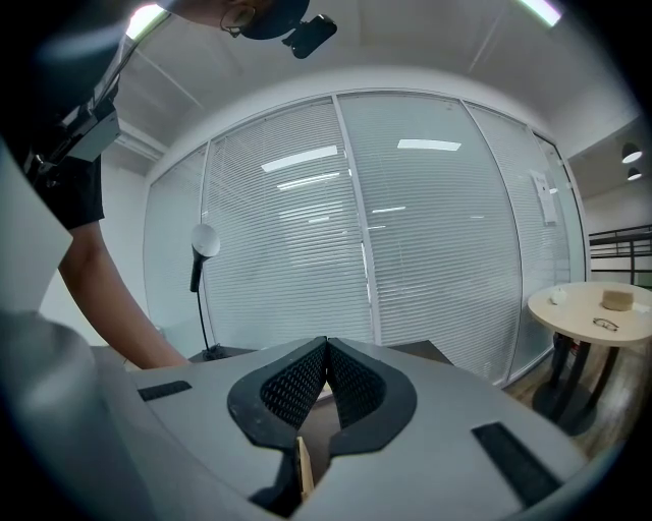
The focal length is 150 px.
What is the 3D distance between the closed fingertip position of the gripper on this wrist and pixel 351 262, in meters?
0.643

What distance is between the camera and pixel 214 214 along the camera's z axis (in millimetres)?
846

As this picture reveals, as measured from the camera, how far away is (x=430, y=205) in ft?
2.242

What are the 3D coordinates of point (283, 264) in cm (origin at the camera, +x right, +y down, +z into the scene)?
(-23.3, 1.0, 77.9)

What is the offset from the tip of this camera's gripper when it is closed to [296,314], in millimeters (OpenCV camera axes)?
(-158, 221, 659)

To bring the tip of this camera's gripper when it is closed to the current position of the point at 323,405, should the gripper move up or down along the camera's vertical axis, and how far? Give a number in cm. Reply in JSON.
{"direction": "down", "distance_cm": 35.3}

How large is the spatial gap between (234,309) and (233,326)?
0.356 feet

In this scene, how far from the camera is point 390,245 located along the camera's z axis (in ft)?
2.325

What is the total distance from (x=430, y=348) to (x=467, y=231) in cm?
62.8

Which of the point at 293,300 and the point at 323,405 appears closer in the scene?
the point at 323,405

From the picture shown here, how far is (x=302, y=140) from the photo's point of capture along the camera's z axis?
78.2 centimetres

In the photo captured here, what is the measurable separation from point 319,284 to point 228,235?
623mm

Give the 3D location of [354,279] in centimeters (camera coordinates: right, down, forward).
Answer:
(12.1, 8.3, 73.4)

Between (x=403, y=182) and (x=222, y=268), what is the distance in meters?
1.135

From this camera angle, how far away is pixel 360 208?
0.729 m

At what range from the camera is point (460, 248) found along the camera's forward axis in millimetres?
660

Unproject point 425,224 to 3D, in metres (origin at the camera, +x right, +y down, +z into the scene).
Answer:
(0.482, -0.189, 0.687)

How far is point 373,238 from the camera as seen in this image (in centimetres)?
72.0

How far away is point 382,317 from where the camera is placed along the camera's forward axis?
0.707 meters

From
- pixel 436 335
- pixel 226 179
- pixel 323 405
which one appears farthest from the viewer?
pixel 226 179

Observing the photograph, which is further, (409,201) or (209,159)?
(209,159)

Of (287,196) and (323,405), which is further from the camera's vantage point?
(287,196)

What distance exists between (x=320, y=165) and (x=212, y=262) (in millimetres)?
874

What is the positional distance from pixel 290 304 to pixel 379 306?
0.445 metres

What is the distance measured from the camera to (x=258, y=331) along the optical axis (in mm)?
793

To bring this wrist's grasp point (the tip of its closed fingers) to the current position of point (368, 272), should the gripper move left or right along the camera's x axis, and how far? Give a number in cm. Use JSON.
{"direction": "right", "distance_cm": 19.5}

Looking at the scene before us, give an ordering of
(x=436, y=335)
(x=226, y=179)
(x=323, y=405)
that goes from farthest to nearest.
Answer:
1. (x=226, y=179)
2. (x=436, y=335)
3. (x=323, y=405)
